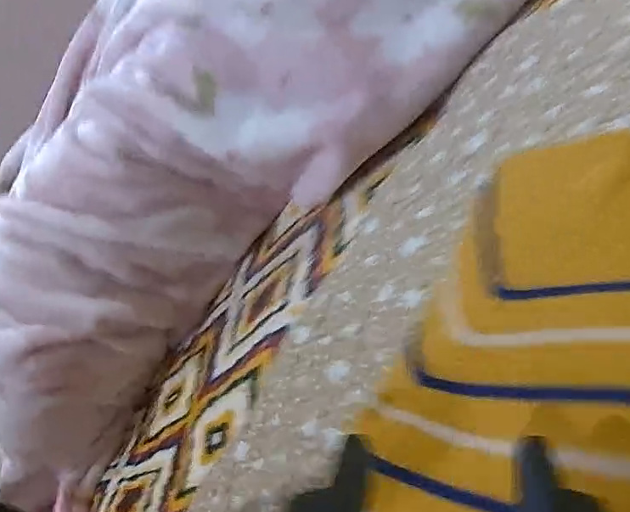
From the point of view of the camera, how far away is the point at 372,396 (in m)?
0.28

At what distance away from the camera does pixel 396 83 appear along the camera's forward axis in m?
0.43

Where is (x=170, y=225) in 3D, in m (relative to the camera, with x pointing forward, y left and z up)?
(0.496, 0.142, 0.031)

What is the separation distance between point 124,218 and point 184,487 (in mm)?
248

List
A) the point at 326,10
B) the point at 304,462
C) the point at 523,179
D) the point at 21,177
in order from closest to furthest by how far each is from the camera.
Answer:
the point at 523,179 < the point at 304,462 < the point at 326,10 < the point at 21,177

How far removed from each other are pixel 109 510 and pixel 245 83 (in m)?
0.42

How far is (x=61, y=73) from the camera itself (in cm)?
61.3

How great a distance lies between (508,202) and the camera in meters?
0.24

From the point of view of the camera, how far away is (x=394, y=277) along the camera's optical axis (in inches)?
13.05

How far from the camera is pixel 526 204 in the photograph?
0.769 feet

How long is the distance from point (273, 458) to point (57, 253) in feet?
1.00

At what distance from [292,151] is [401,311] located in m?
0.20

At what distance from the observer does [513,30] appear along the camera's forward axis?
0.44 meters

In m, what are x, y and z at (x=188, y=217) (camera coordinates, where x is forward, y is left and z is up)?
(0.504, 0.125, 0.039)

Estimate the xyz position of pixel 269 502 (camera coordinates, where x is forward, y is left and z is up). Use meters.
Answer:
(0.294, 0.034, -0.148)

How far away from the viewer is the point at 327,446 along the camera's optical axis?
287mm

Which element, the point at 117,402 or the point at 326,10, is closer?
the point at 326,10

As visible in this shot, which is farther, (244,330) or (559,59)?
(244,330)

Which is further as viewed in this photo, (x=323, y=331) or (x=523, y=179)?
(x=323, y=331)

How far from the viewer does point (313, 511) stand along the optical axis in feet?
0.31

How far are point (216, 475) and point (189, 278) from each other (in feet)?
0.77

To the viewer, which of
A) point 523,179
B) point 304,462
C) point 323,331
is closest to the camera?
point 523,179
